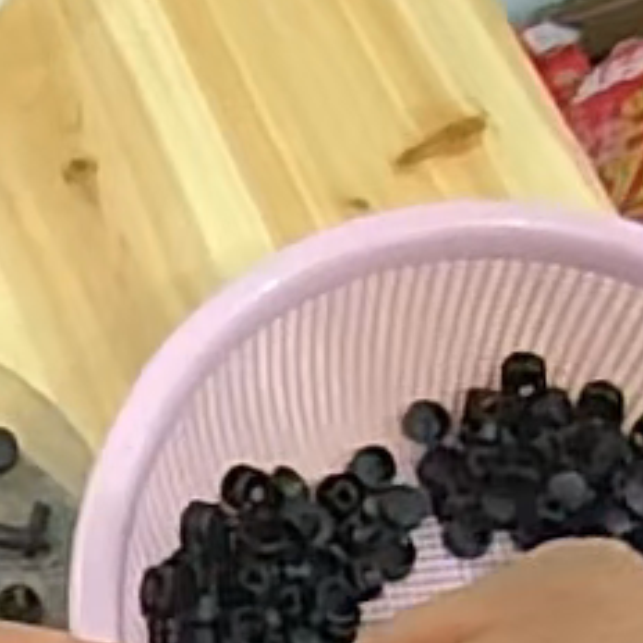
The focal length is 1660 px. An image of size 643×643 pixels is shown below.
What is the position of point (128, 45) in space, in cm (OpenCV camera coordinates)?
(-8.4, -12.0, 72.1)

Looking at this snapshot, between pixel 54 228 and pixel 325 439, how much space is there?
14.7cm

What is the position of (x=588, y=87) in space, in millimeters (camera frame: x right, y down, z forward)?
(208, -183, 1318)

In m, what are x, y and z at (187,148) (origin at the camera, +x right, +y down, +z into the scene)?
(-0.057, -0.073, 0.700)

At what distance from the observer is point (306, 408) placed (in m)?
0.625

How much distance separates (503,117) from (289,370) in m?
0.174

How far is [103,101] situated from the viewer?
2.323ft

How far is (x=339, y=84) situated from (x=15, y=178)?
14.7 cm

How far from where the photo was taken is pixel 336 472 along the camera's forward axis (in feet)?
2.025

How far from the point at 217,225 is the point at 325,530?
5.72 inches

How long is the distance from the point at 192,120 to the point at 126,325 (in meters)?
0.103

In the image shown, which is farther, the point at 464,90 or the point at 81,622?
the point at 464,90

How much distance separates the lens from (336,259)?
56.3cm

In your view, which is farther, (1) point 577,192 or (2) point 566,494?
(1) point 577,192

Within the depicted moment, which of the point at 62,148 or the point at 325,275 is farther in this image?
the point at 62,148

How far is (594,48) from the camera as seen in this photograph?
4.306 ft

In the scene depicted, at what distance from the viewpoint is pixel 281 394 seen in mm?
622

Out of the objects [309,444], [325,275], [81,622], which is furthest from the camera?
[309,444]

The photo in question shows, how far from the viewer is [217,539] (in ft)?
1.911

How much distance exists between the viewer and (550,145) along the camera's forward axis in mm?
722

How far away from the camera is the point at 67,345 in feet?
2.118

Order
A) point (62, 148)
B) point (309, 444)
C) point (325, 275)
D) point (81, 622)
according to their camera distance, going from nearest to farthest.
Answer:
point (81, 622) < point (325, 275) < point (309, 444) < point (62, 148)

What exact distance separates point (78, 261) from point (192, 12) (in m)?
0.136
